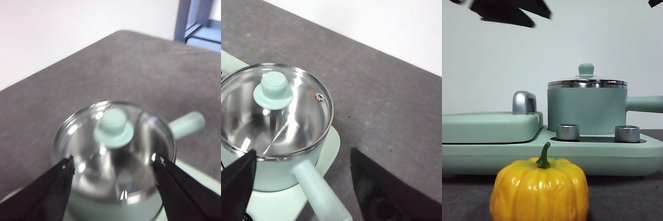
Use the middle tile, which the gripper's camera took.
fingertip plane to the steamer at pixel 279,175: 4.8 inches.
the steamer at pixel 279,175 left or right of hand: Left.
